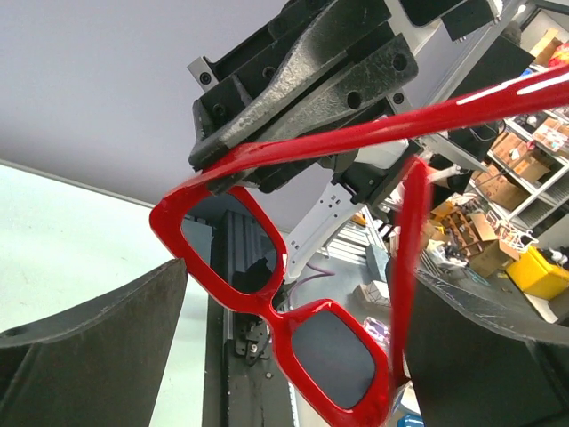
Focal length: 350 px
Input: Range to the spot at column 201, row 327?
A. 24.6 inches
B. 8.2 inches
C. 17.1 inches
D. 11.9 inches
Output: A. 24.6 inches
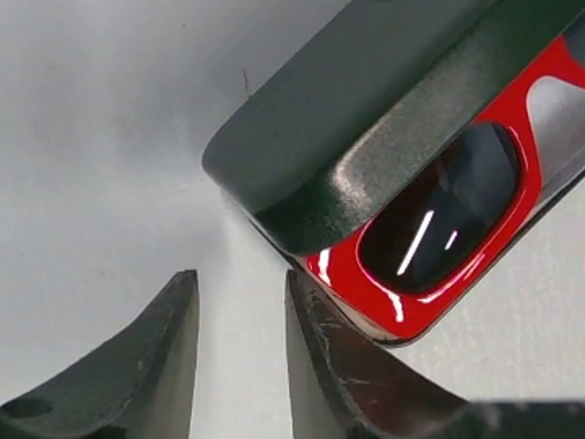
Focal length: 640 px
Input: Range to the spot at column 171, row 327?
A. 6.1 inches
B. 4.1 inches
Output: B. 4.1 inches
